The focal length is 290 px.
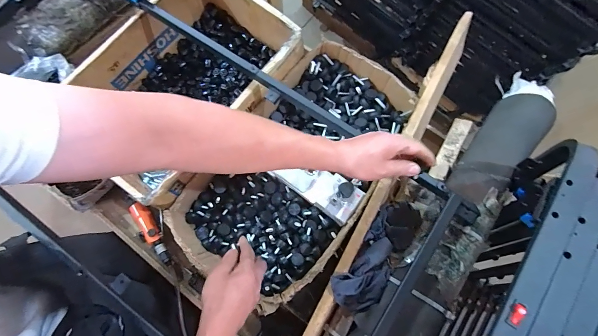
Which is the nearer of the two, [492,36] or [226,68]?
[226,68]

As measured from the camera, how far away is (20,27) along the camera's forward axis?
0.69 meters

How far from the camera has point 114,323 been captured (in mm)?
424

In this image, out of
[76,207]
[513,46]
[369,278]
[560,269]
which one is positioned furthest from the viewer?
[513,46]

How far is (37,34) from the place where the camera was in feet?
2.31

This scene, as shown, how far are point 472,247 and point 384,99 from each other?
15.41 inches

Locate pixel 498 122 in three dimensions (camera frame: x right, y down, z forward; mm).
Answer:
(432, -98, 634)

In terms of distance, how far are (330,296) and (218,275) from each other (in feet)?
0.68

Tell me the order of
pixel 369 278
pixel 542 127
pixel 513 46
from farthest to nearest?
1. pixel 513 46
2. pixel 542 127
3. pixel 369 278

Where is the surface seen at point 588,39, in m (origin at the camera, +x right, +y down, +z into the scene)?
(0.859, -0.380, 0.869)

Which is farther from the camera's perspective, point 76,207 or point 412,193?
point 76,207

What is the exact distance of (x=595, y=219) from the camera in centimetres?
36.9

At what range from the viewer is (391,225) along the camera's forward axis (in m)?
0.57

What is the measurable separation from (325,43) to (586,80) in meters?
2.02

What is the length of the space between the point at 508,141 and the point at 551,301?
0.39 meters

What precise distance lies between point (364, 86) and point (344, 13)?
1.06 meters

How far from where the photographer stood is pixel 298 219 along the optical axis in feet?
2.21

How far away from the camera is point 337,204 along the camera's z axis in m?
0.64

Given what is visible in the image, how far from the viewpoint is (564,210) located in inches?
14.54

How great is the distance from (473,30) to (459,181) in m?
0.79

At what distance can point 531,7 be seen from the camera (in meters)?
0.93

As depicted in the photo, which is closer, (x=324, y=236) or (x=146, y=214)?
(x=324, y=236)

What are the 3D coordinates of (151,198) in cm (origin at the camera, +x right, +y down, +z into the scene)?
(-29.4, 6.1, 58.5)
